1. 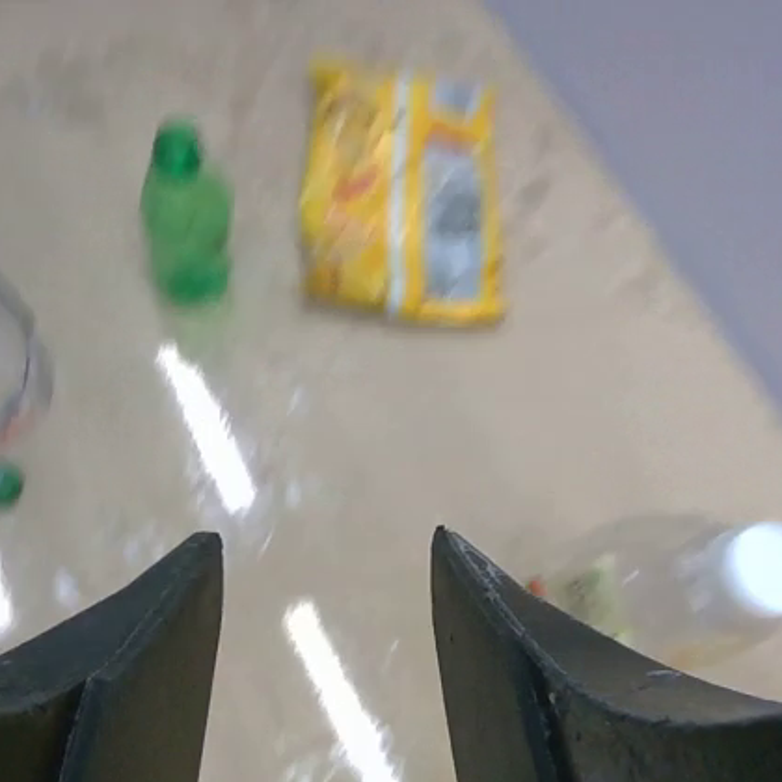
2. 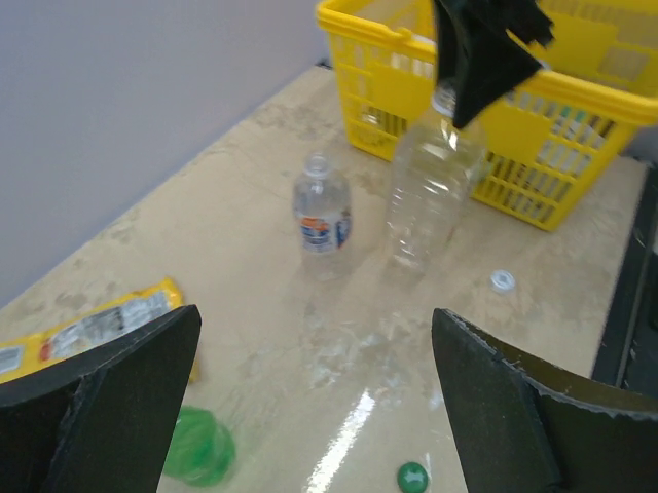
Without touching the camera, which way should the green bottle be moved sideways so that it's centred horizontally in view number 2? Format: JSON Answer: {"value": "right"}
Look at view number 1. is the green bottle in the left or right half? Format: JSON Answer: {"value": "left"}
